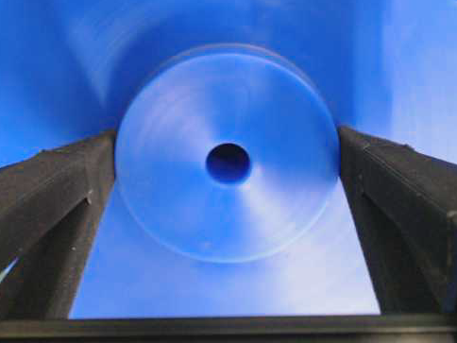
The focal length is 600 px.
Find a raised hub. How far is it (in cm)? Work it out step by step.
Position in the image: (228, 149)
Edges: (117, 153), (337, 153)
Size in the image = 337 − 117 = 220 px
Actual size ≈ 5.8 cm
Distance from the camera = focal length × actual size / size in the image = 600 × 5.8 / 220 = 15.8 cm
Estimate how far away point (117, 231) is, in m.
0.177
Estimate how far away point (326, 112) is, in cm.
15.7
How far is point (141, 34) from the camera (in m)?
0.159
